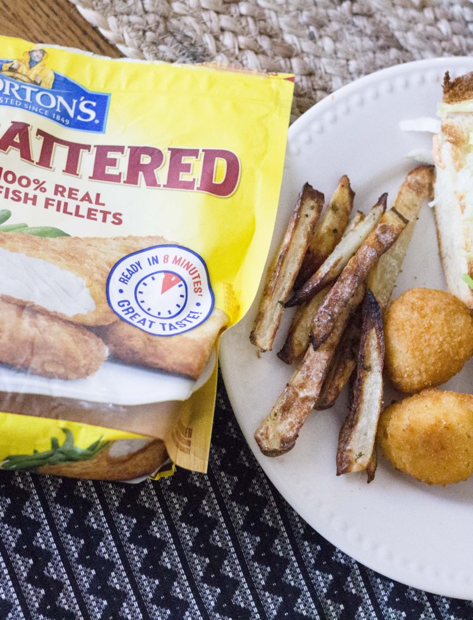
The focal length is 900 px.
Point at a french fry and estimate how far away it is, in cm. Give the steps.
Pixel: (380, 282)
Edge pixels: (330, 406), (427, 165)
Size in pixels = √((427 − 330)² + (406 − 165)²) = 260 px
Real size ≈ 12.0 cm
Depth = focal length × real size ÷ size in pixels = 900 × 12.0 ÷ 260 = 41.5 cm
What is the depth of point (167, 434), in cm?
36.6
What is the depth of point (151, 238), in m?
0.387
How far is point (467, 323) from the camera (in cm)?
40.8
